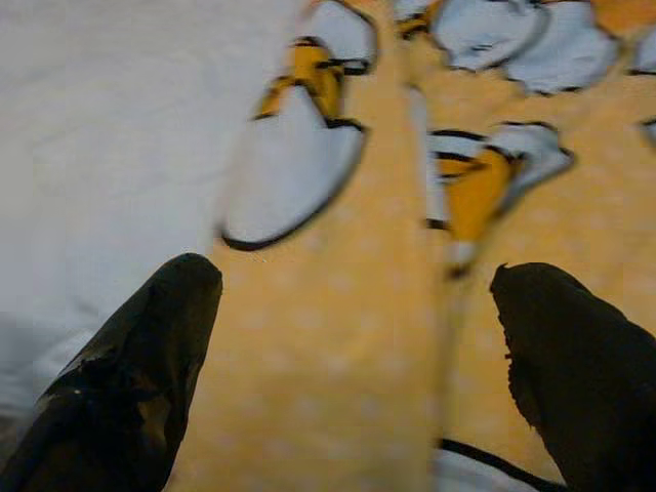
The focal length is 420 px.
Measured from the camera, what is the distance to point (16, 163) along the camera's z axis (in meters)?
0.357

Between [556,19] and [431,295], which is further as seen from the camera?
[556,19]

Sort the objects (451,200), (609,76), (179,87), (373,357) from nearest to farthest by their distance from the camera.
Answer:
(373,357) → (451,200) → (609,76) → (179,87)

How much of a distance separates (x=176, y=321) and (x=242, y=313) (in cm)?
15.2

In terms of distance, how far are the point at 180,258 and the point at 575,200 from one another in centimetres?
24.7

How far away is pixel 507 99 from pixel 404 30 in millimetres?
126

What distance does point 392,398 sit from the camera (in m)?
0.203

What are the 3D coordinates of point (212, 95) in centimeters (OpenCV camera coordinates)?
(-10.6, -13.6, 38.1)

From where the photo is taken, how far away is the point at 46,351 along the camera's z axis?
0.277 m

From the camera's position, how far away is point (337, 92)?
26.8 cm

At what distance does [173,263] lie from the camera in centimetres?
9.3

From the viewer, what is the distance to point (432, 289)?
0.209 meters

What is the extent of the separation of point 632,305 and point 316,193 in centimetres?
18.0

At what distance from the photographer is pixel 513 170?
0.263m

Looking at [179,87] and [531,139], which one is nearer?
[531,139]

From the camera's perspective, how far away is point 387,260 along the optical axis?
0.216m

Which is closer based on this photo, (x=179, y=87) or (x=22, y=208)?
(x=22, y=208)

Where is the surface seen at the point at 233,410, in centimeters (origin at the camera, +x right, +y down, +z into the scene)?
(-4.9, 8.8, 21.5)

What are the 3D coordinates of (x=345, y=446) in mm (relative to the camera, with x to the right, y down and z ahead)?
(10, 101, 203)

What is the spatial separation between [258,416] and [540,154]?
241 millimetres

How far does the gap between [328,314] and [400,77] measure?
16.9 centimetres

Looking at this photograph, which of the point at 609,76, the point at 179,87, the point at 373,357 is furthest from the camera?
the point at 179,87

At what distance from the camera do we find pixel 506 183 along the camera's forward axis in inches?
10.15
